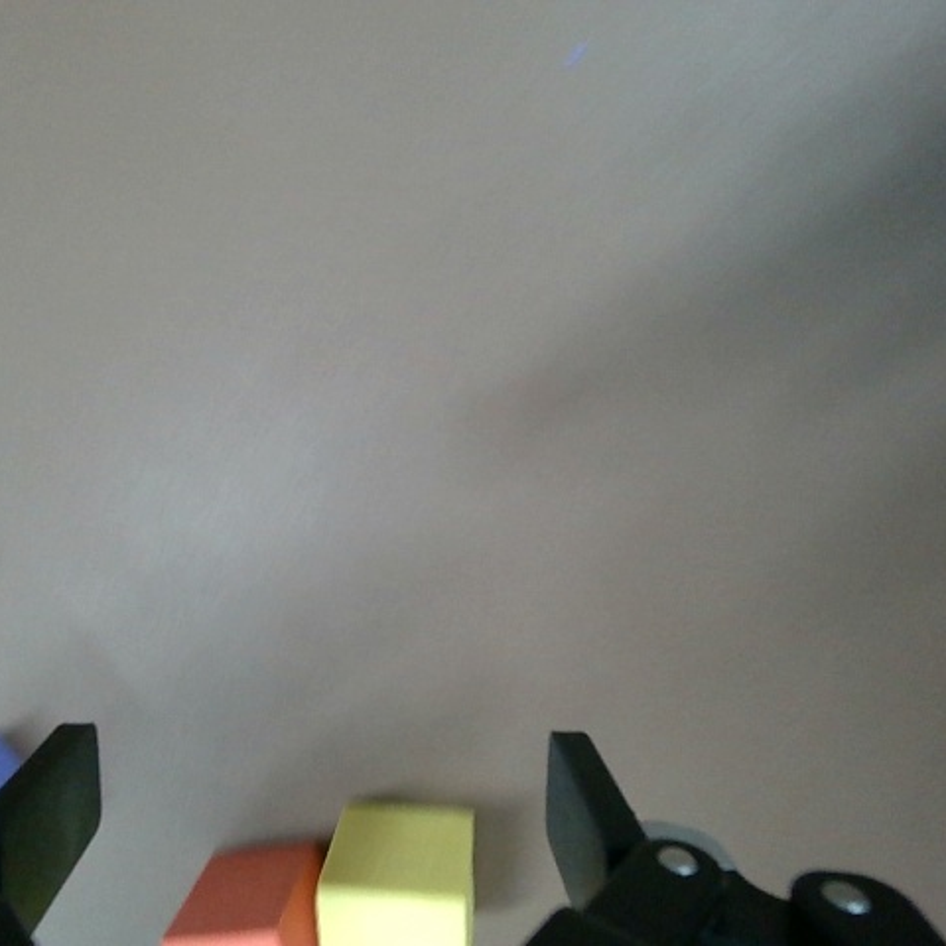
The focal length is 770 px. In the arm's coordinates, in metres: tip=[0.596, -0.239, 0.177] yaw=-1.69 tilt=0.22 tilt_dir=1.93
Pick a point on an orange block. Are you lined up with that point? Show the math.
Orange block: at (251, 897)
Going straight down, the gripper lands at: (430, 544)
Gap right in the image ≈ -0.082 m
Gap up in the image ≈ -0.169 m
Image right, in the arm's axes = (cos(yaw), sin(yaw)) = (cos(-1.69), sin(-1.69)) = (-0.119, -0.993)
Image up, in the arm's axes = (-sin(yaw), cos(yaw)) = (0.993, -0.119)
Move = gap right * image right + gap up * image up = -0.082 * (-0.119, -0.993) + (-0.169) * (0.993, -0.119) = (-0.158, 0.102) m
Target = tip + move = (0.596, -0.239) + (-0.158, 0.102) = (0.438, -0.137) m
Length of the move = sqrt((-0.158)^2 + 0.102^2) = 0.188 m
Lined up (within 0.02 m)? 0.188 >= 0.02, so no
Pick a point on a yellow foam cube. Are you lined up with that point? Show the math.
Yellow foam cube: at (395, 885)
Going straight down, the gripper lands at: (430, 544)
Gap right in the image ≈ -0.010 m
Gap up in the image ≈ -0.138 m
Image right, in the arm's axes = (cos(yaw), sin(yaw)) = (cos(-1.69), sin(-1.69)) = (-0.119, -0.993)
Image up, in the arm's axes = (-sin(yaw), cos(yaw)) = (0.993, -0.119)
Move = gap right * image right + gap up * image up = -0.010 * (-0.119, -0.993) + (-0.138) * (0.993, -0.119) = (-0.136, 0.026) m
Target = tip + move = (0.596, -0.239) + (-0.136, 0.026) = (0.460, -0.213) m
Length of the move = sqrt((-0.136)^2 + 0.026^2) = 0.138 m
Lined up (within 0.02 m)? 0.138 >= 0.02, so no
